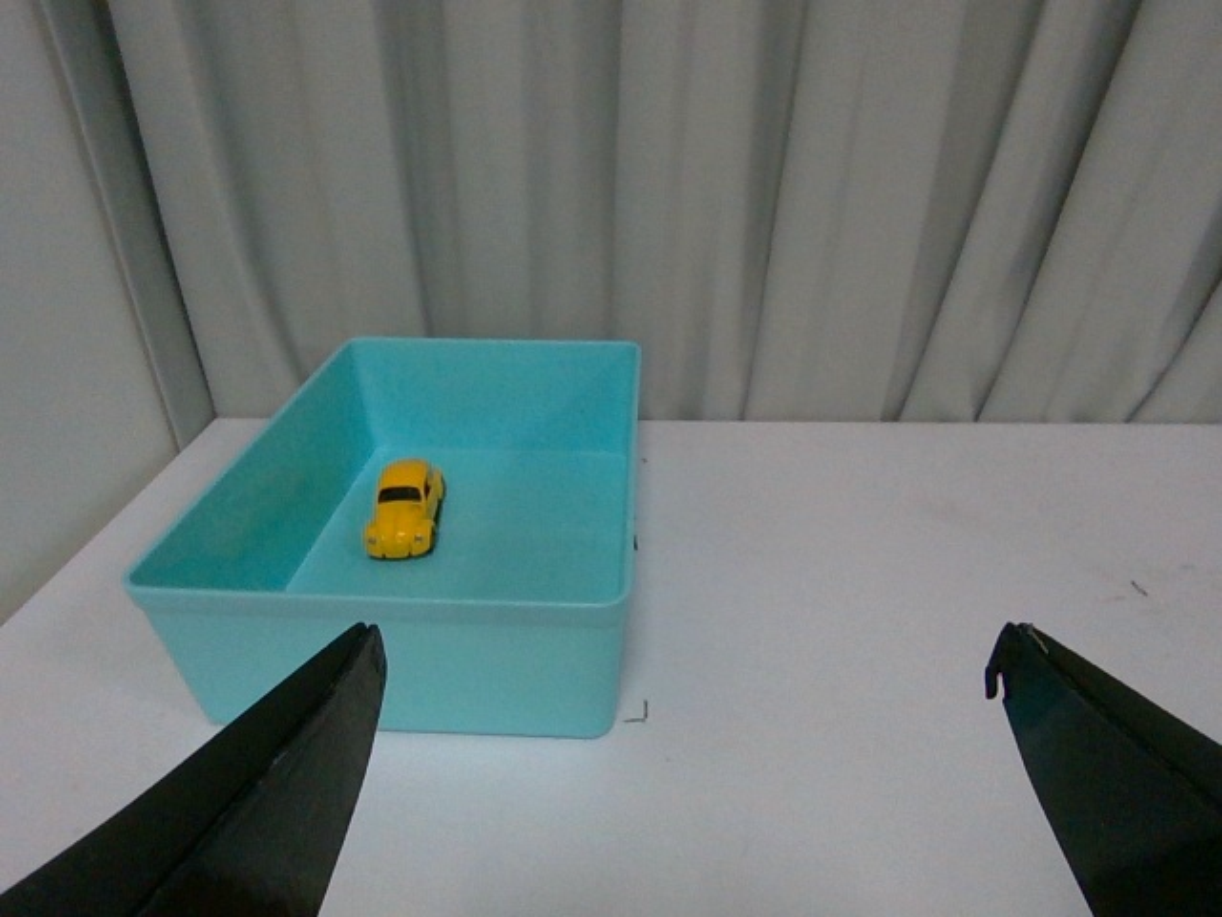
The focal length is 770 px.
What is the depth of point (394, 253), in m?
0.592
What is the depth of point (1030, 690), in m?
0.093
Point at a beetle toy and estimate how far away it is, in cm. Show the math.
Position in the image: (405, 509)
Opposite edges: (375, 504), (437, 516)
Span in the image = sqrt((437 - 375)^2 + (516 - 504)^2) = 63 px
True span: about 4.3 cm
Depth = focal length * true span / span in the image = 770 * 4.3 / 63 = 52.6 cm
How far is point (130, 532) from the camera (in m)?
0.562
